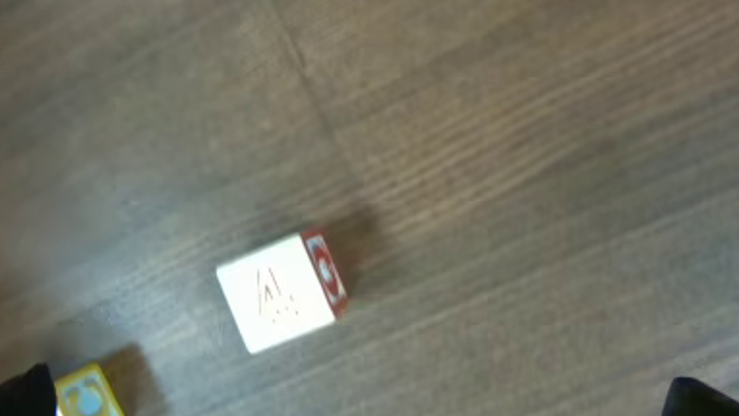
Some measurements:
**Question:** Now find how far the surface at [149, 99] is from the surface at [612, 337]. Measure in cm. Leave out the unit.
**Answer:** 18.4

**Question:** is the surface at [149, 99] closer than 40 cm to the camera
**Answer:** Yes.

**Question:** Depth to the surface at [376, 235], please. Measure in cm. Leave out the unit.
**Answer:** 22.1

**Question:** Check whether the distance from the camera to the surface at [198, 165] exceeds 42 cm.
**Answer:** No.

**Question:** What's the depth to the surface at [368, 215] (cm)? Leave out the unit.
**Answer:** 22.1

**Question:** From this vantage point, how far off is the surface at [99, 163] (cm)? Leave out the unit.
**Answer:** 23.5

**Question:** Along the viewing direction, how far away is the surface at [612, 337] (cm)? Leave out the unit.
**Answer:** 21.2

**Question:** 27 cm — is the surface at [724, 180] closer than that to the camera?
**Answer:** Yes.

